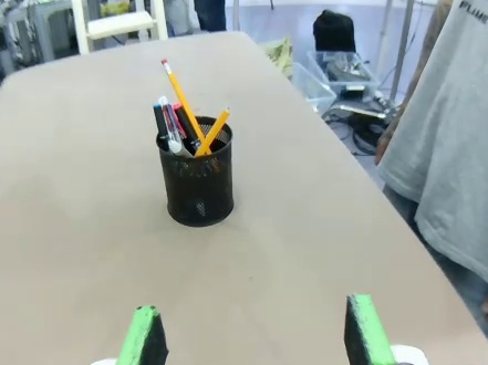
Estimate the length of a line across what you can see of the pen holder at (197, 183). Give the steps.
Physical size ≈ 7.3 cm
Edge pixels: (164, 183), (230, 173)
Size in pixels = sqrt((230 - 164)^2 + (183 - 173)^2) = 67 px
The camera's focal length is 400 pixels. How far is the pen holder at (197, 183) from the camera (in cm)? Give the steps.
Depth = focal length * physical size / size in pixels = 400 * 7.3 / 67 = 43.6 cm
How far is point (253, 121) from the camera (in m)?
0.611
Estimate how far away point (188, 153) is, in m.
0.412
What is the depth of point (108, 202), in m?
0.480
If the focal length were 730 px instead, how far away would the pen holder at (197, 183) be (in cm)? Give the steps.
Depth = focal length * physical size / size in pixels = 730 * 7.3 / 67 = 79.5 cm
